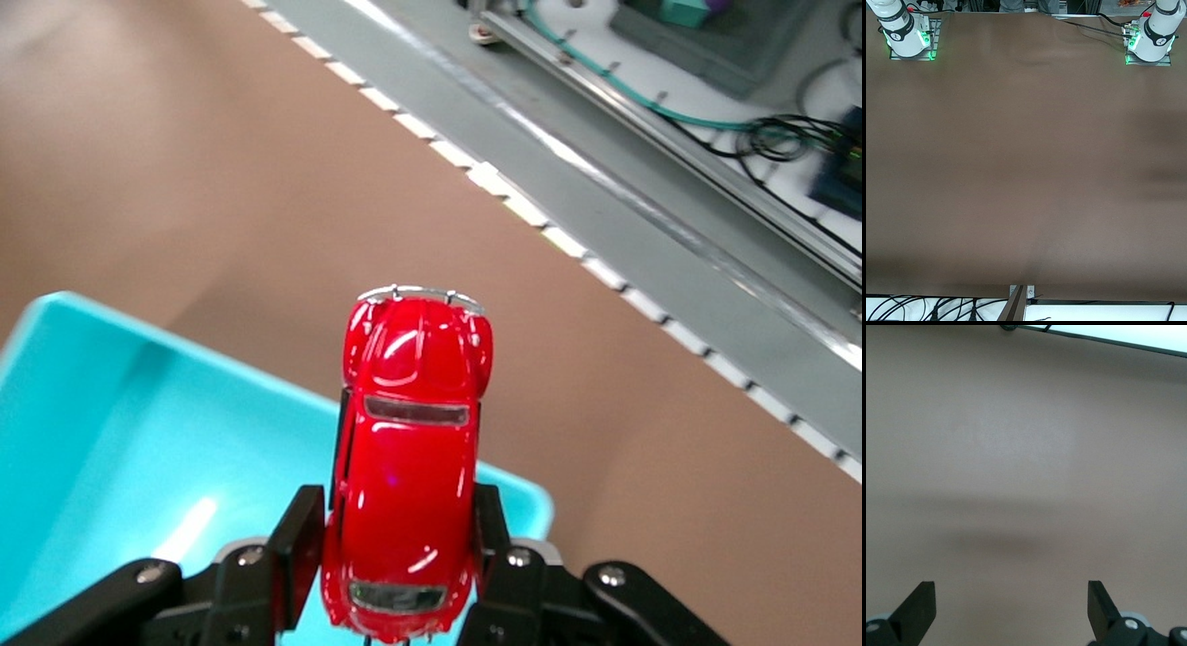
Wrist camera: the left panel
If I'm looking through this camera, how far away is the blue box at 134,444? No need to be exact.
Approx. 15 inches
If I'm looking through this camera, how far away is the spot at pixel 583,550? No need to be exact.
Approx. 15 inches
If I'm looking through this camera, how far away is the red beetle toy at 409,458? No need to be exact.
Approx. 5 inches
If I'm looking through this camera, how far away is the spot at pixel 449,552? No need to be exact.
Approx. 5 inches
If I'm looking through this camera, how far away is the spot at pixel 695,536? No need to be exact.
Approx. 15 inches
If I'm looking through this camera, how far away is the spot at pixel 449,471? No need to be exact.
Approx. 5 inches
